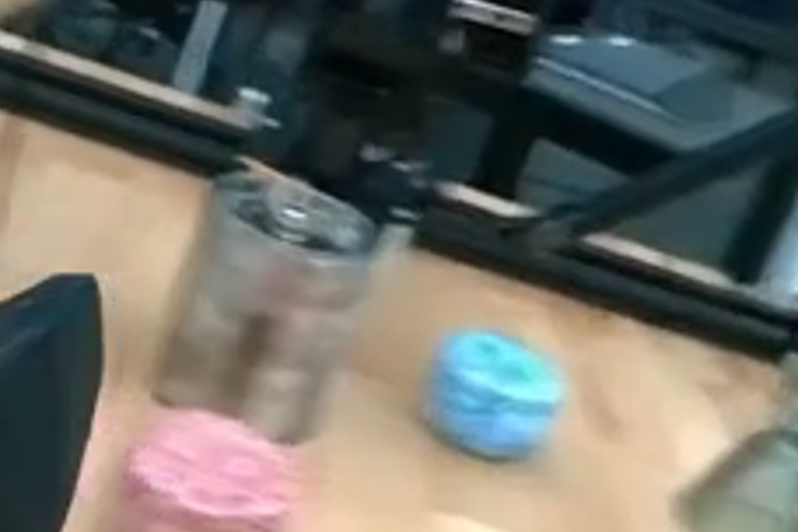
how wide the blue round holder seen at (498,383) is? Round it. Looks like 6 centimeters.
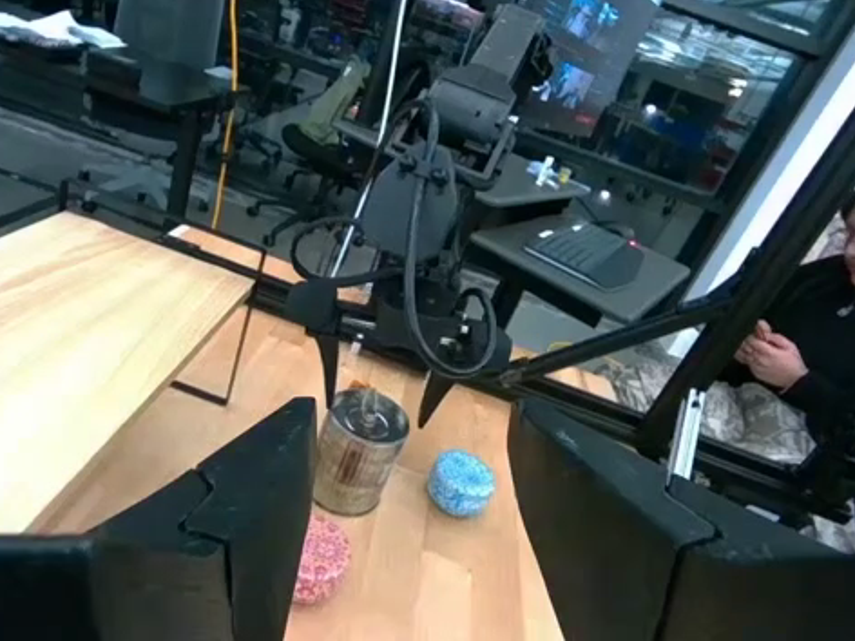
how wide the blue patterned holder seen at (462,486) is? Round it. Looks like 6 centimeters.
